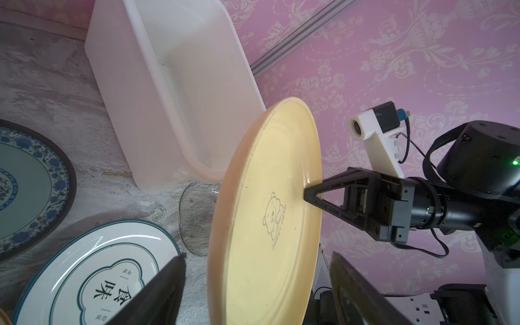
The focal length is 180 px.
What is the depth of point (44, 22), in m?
0.29
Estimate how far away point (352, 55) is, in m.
0.62
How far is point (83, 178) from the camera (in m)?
0.26
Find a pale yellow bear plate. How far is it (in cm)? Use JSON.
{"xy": [264, 239], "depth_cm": 16.3}
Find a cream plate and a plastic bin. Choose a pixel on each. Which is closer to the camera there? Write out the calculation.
Cream plate: pixel (98, 272), depth ≈ 24.2 cm
Plastic bin: pixel (176, 80), depth ≈ 45.0 cm
Depths: 24.2 < 45.0
Closer to the camera: cream plate
